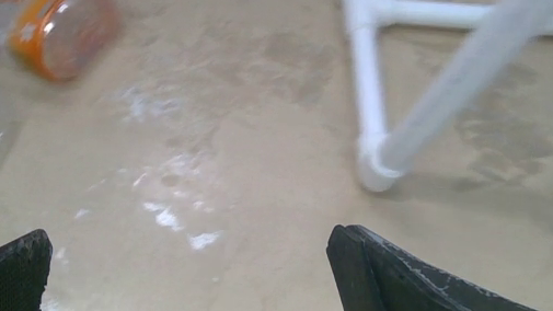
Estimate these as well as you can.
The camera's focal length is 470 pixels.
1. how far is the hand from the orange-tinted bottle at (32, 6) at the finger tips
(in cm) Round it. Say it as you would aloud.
Thirty-five centimetres.
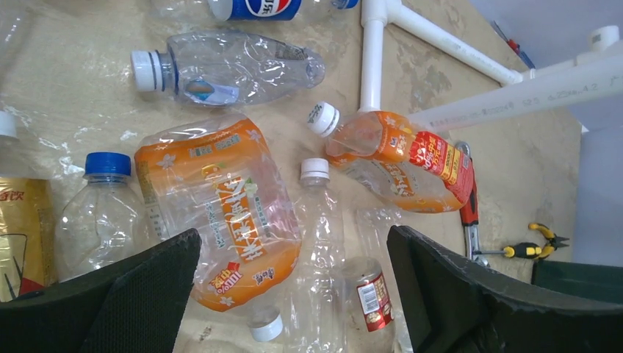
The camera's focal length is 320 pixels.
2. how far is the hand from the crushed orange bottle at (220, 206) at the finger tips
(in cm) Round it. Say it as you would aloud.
Twelve centimetres.
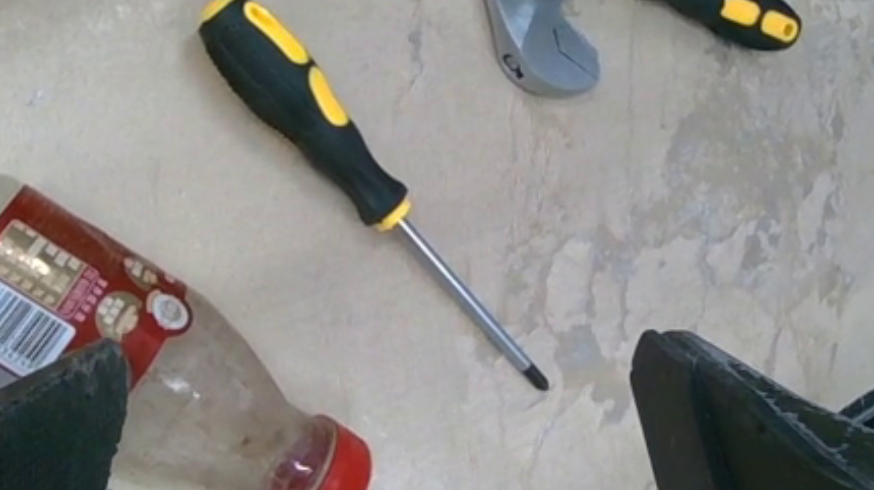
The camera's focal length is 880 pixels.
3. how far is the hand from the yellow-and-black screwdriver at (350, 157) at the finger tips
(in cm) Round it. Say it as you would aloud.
Eighteen centimetres.
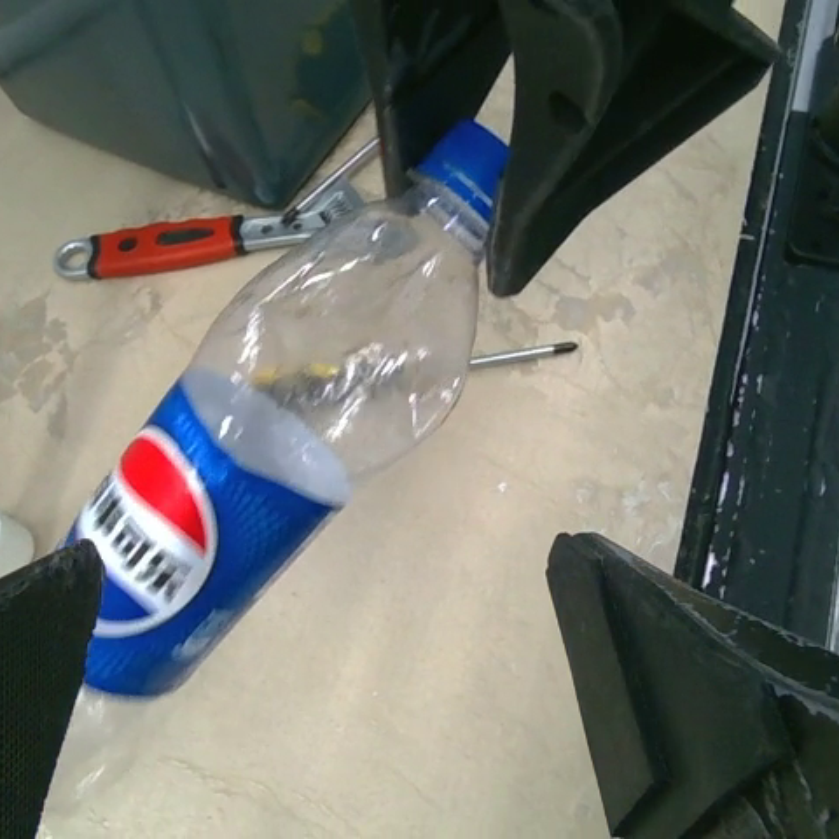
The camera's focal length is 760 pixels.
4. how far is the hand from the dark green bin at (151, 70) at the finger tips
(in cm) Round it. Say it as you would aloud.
Thirty-eight centimetres.
